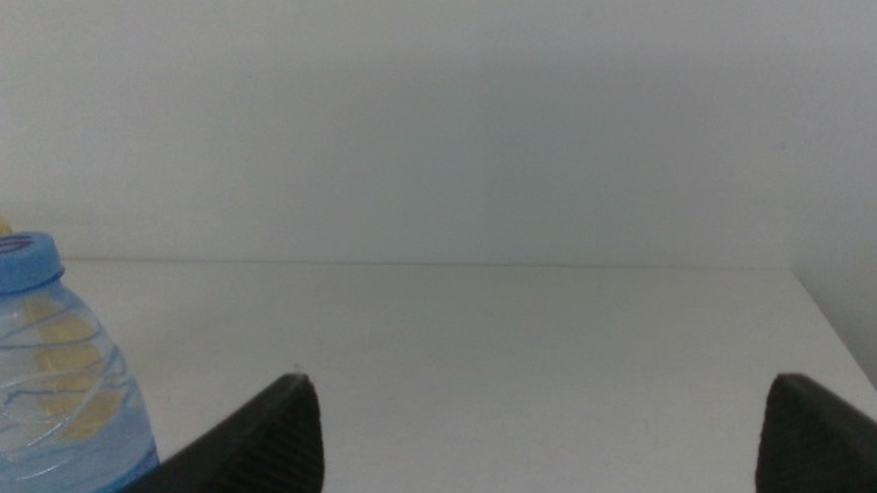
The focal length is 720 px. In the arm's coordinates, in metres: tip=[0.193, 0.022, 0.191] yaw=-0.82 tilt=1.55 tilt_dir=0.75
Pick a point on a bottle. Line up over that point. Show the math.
Bottle: at (74, 434)
Where the gripper would land: below the picture
Gap right in the picture ≈ -0.168 m
Gap up in the picture ≈ 0.128 m
Picture right, in the arm's axes = (cos(yaw), sin(yaw)) = (cos(-0.82), sin(-0.82)) = (0.682, -0.731)
Picture up, in the arm's axes = (-sin(yaw), cos(yaw)) = (0.731, 0.682)
Move = gap right × picture right + gap up × picture up = -0.168 × (0.682, -0.731) + 0.128 × (0.731, 0.682) = (-0.021, 0.210) m
Target = tip + move = (0.193, 0.022) + (-0.021, 0.210) = (0.172, 0.232) m
Distance to move = √((-0.021)² + 0.210²) = 0.211 m
Lined up before the move (within 0.02 m)? 0.211 ≥ 0.02, so no
